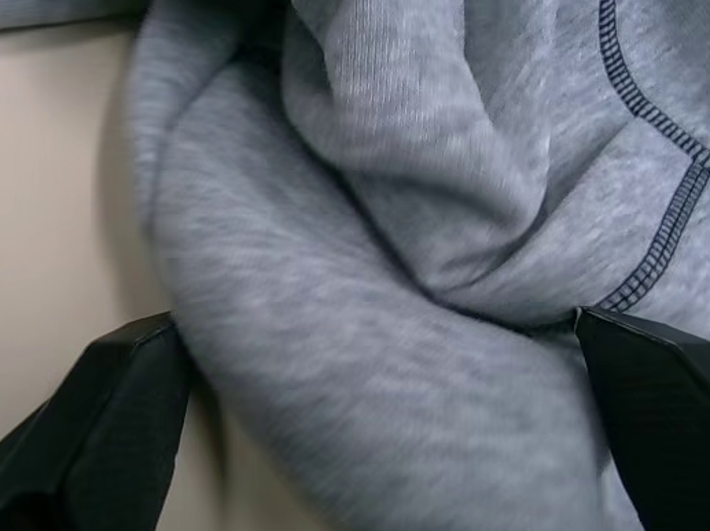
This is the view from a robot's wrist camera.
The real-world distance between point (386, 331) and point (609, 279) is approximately 4.6 cm.
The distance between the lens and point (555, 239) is 9.3 cm.
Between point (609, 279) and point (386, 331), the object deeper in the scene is point (609, 279).
